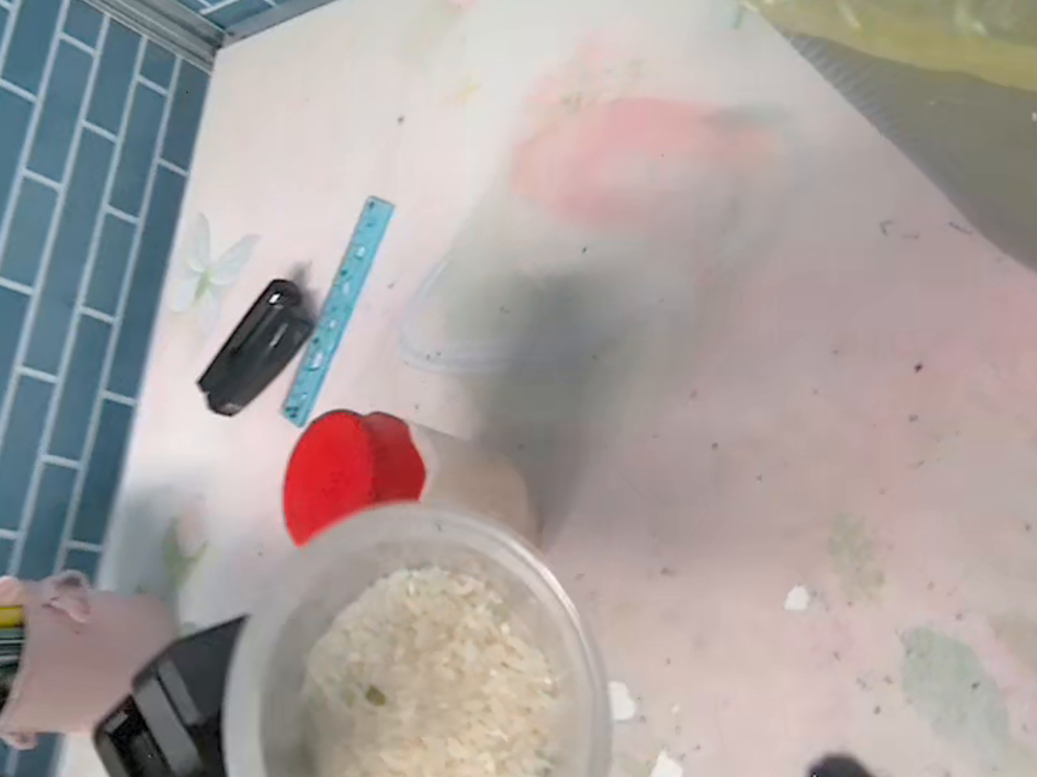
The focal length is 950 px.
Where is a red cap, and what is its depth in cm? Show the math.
Pixel: (352, 461)
Edges: (284, 490), (411, 439)
Size in pixels = sqrt((411 - 284)**2 + (490 - 439)**2) = 137 px
Real size ~ 6.6 cm
Depth = focal length * real size / size in pixels = 950 * 6.6 / 137 = 45.8 cm
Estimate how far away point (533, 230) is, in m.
0.580
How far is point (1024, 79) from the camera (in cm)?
18.0
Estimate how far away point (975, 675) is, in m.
0.364
